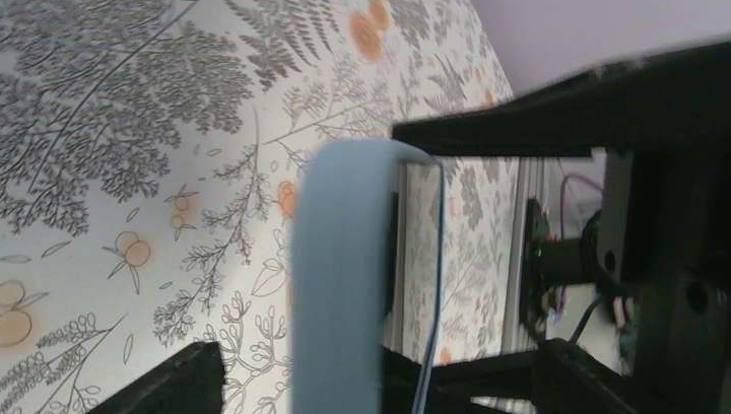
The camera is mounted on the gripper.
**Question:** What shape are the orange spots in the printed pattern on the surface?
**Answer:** Roughly round

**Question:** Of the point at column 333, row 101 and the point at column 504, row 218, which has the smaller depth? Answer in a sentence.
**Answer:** From the camera's viewpoint, the closer of the point at column 333, row 101 and the point at column 504, row 218 is the point at column 333, row 101.

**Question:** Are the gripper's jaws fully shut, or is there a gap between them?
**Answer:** Open, with a gap between them

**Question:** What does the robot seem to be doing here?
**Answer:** Holding a light blue object

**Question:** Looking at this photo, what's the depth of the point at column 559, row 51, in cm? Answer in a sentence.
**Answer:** From the lens, the point at column 559, row 51 is about 66.9 centimetres away.

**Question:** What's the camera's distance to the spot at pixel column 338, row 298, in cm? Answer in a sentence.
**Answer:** From where the picture was taken, the spot at pixel column 338, row 298 is about 7.8 centimetres away.

